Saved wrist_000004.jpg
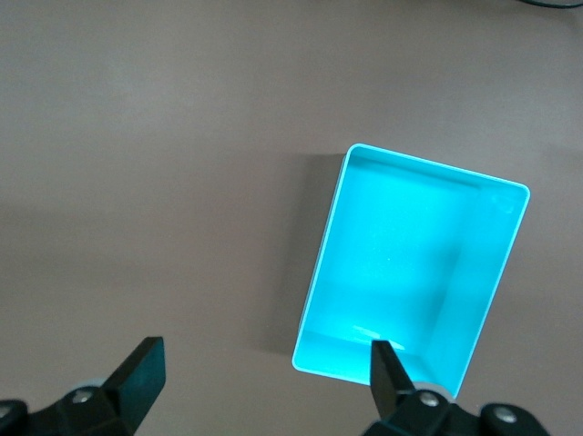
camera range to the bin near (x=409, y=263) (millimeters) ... 567
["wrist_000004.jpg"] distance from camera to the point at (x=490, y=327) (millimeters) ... 585
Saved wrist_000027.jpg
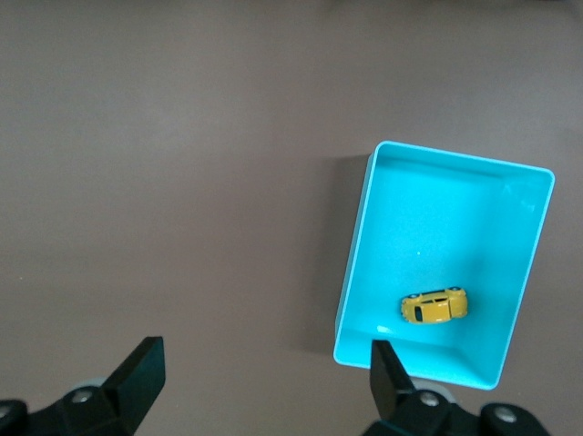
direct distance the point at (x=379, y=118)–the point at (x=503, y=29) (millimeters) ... 228
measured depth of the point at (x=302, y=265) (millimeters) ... 592
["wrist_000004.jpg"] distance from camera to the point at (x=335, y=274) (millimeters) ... 573
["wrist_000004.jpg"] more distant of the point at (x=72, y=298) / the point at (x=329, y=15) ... point at (x=72, y=298)
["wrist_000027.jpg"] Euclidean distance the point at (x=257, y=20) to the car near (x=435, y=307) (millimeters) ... 532
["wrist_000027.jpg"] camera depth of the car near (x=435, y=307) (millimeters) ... 557
